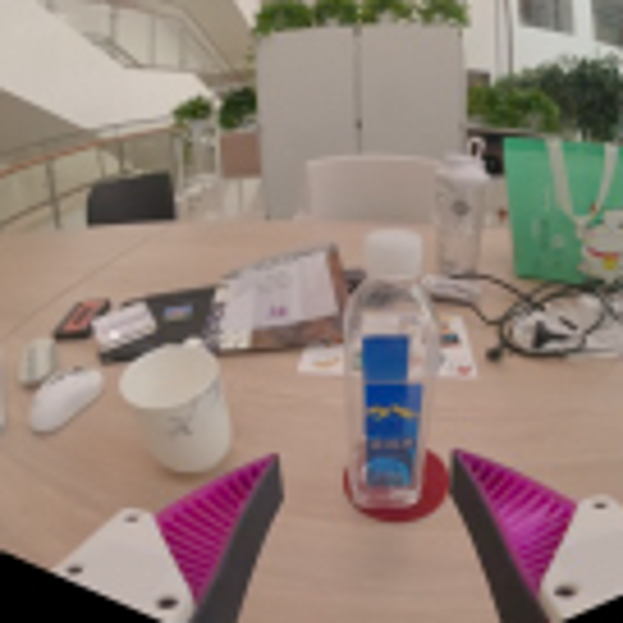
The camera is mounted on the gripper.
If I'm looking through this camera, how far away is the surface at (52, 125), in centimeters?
312.6 cm.
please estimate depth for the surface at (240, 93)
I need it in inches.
113.6 in.
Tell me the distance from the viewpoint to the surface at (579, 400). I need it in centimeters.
36.3 cm.
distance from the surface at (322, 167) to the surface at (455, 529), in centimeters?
98.1 cm.
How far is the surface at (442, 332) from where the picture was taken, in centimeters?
52.0 cm.
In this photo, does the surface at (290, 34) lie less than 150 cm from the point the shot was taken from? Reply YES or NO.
NO.
